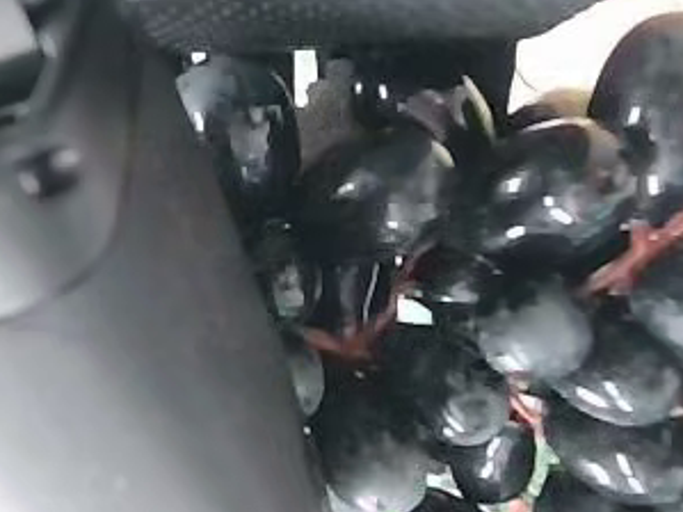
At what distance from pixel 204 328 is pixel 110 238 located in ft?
0.060

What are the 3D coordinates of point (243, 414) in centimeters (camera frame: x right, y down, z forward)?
(-1.2, 2.0, 8.3)

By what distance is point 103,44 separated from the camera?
0.193 feet

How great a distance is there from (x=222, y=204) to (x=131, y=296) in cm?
2.1

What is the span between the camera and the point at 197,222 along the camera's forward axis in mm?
73

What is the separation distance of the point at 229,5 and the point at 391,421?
65mm

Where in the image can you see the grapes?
(611, 378)

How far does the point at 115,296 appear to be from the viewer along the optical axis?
6.1 centimetres

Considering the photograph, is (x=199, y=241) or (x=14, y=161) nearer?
(x=14, y=161)

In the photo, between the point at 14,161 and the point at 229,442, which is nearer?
the point at 14,161

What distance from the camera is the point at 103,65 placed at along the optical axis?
0.059m

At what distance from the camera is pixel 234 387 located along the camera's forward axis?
0.265 feet

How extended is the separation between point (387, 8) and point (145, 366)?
0.147ft

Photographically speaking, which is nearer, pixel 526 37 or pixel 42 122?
pixel 42 122

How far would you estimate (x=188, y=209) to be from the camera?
7.2 cm

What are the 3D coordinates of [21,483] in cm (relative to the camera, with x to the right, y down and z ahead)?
(-3.6, 2.6, 7.4)

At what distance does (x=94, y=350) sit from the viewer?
0.062 metres

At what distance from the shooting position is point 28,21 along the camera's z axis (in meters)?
0.054
